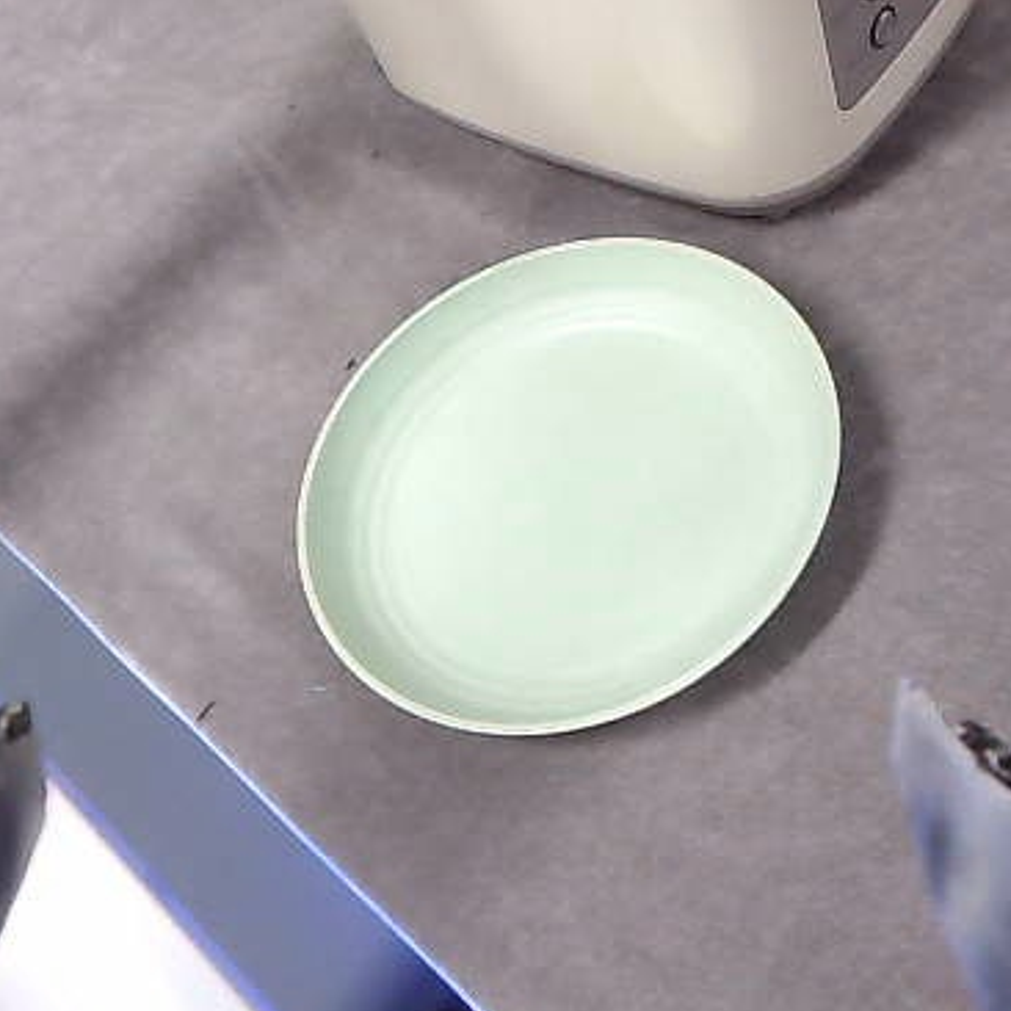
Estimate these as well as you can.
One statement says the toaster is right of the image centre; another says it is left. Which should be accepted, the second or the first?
The first
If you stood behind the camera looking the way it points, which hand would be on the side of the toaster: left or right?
Right
